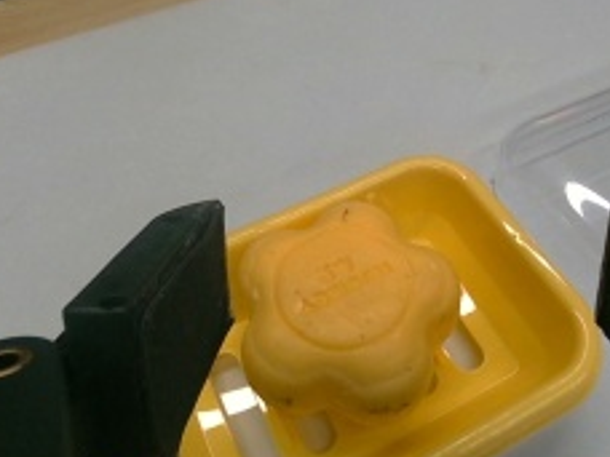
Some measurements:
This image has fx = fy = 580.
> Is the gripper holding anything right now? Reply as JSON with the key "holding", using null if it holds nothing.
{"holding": null}
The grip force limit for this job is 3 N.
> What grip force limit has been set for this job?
3 N
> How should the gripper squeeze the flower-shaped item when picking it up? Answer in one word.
Gently
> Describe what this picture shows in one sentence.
A flower-shaped yellow-orange bar that looks like soap sits in a slotted yellow dish on a pale surface, with dark gripper fingers at the edges and a clear plastic item at the right.
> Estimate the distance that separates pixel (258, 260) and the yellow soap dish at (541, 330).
8.7 centimetres
